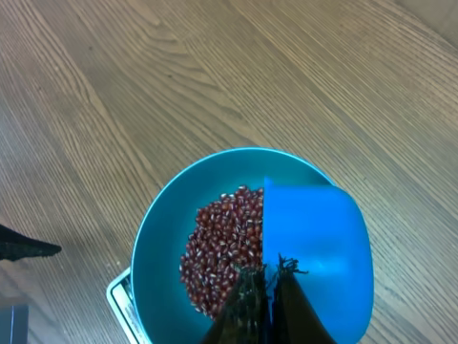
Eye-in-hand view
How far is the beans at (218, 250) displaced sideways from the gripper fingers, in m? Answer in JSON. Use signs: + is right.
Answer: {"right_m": -0.049}
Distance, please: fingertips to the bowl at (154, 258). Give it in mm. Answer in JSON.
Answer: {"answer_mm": 177}
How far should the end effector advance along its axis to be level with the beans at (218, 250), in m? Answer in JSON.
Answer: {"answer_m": 0.141}
